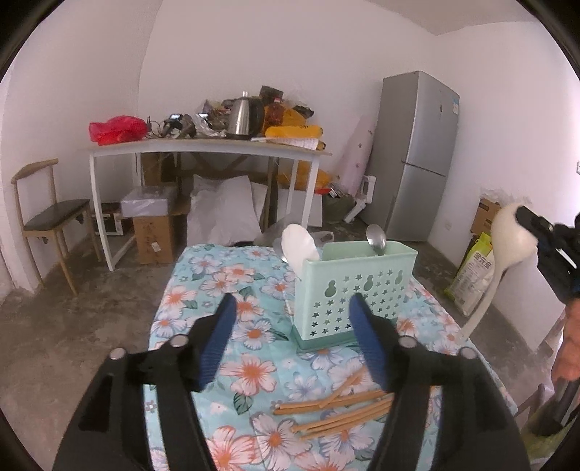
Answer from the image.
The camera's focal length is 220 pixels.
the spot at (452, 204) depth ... 67.8 inches
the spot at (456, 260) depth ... 66.6 inches
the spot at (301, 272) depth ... 10.7 inches
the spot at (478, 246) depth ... 43.0 inches
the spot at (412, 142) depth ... 58.6 inches
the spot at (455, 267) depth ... 65.6 inches
